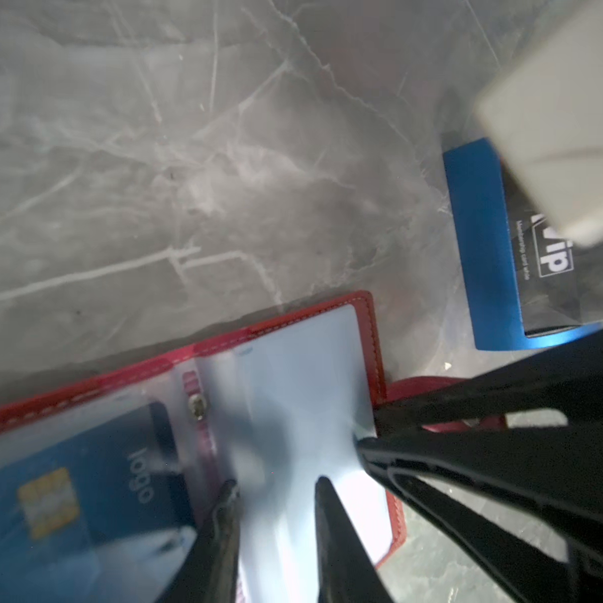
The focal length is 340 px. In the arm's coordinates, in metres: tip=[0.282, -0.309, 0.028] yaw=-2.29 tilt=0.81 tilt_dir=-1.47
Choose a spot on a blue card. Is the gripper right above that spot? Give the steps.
Blue card: at (68, 496)
Where the gripper would land: (269, 480)
Gap right in the picture ≈ -0.052 m
Gap up in the picture ≈ 0.008 m (measured in the arm's xy plane; from this camera angle, the point appears below the landing spot)
Picture right, in the arm's axes = (cos(yaw), sin(yaw)) = (cos(-2.29), sin(-2.29)) = (-0.659, -0.752)
Picture up, in the arm's axes = (-sin(yaw), cos(yaw)) = (0.752, -0.659)
Move = gap right × picture right + gap up × picture up = -0.052 × (-0.659, -0.752) + 0.008 × (0.752, -0.659) = (0.040, 0.034) m
Target = tip + move = (0.282, -0.309) + (0.040, 0.034) = (0.322, -0.275) m
Length of the move = √(0.040² + 0.034²) = 0.052 m
Lined up (within 0.02 m)? 0.052 ≥ 0.02, so no
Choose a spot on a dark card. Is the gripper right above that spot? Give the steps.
Dark card: at (568, 282)
Where the gripper would land: (269, 480)
Gap right in the picture ≈ 0.157 m
Gap up in the picture ≈ 0.065 m
Picture right, in the arm's axes = (cos(yaw), sin(yaw)) = (cos(-2.29), sin(-2.29)) = (-0.659, -0.752)
Picture up, in the arm's axes = (-sin(yaw), cos(yaw)) = (0.752, -0.659)
Move = gap right × picture right + gap up × picture up = 0.157 × (-0.659, -0.752) + 0.065 × (0.752, -0.659) = (-0.055, -0.161) m
Target = tip + move = (0.282, -0.309) + (-0.055, -0.161) = (0.227, -0.470) m
Length of the move = √((-0.055)² + (-0.161)²) = 0.170 m
Lined up (within 0.02 m)? 0.170 ≥ 0.02, so no
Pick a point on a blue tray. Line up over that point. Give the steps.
Blue tray: at (479, 235)
Where the gripper would land: (269, 480)
Gap right in the picture ≈ 0.127 m
Gap up in the picture ≈ 0.090 m
Picture right, in the arm's axes = (cos(yaw), sin(yaw)) = (cos(-2.29), sin(-2.29)) = (-0.659, -0.752)
Picture up, in the arm's axes = (-sin(yaw), cos(yaw)) = (0.752, -0.659)
Move = gap right × picture right + gap up × picture up = 0.127 × (-0.659, -0.752) + 0.090 × (0.752, -0.659) = (-0.016, -0.155) m
Target = tip + move = (0.282, -0.309) + (-0.016, -0.155) = (0.266, -0.464) m
Length of the move = √((-0.016)² + (-0.155)²) = 0.156 m
Lined up before the move (within 0.02 m)? 0.156 ≥ 0.02, so no
